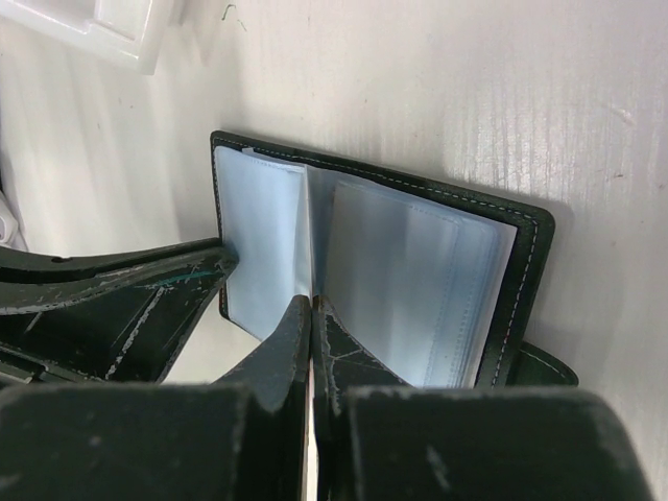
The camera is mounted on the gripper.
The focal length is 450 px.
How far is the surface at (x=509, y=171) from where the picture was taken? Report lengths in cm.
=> 13.2 cm from the camera.
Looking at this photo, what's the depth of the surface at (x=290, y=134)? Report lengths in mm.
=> The surface at (x=290, y=134) sits about 187 mm away.
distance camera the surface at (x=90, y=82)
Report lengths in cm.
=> I'd say 30.3 cm.
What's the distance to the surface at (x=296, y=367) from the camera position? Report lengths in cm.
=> Roughly 8.6 cm from the viewpoint.
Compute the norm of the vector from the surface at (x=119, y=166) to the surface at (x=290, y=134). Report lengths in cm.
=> 17.5 cm or so.
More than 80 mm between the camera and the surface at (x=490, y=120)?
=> yes
